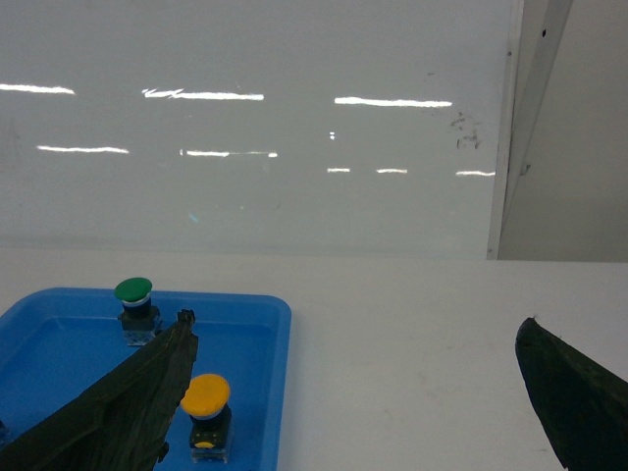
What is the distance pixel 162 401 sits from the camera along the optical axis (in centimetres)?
8.5

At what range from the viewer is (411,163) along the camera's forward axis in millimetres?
637

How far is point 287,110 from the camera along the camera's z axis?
608mm

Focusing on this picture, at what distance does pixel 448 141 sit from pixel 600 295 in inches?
12.69

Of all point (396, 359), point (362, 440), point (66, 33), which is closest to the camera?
point (362, 440)

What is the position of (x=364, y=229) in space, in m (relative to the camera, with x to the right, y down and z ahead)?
(0.070, -0.031, 0.657)

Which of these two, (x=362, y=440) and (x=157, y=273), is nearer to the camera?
(x=362, y=440)

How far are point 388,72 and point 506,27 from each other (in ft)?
0.619

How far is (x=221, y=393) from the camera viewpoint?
0.312m

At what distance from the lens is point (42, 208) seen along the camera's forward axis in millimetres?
638

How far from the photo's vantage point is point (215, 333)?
47.3cm

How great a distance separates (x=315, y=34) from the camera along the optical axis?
57.9cm

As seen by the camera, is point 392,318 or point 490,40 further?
point 490,40

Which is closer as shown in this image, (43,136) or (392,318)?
(392,318)

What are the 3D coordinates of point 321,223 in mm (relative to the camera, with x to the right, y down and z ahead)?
(-2, -40, 652)

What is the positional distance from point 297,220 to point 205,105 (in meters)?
0.227

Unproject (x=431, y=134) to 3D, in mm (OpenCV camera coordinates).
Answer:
(173, -181, 630)

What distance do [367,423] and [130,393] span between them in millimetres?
350

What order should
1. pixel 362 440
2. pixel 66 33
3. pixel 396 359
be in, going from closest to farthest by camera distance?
1. pixel 362 440
2. pixel 396 359
3. pixel 66 33

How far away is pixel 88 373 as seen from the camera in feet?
1.363

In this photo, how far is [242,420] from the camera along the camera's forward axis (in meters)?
0.374

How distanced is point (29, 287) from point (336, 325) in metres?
0.427

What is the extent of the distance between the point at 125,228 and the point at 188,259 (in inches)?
5.07
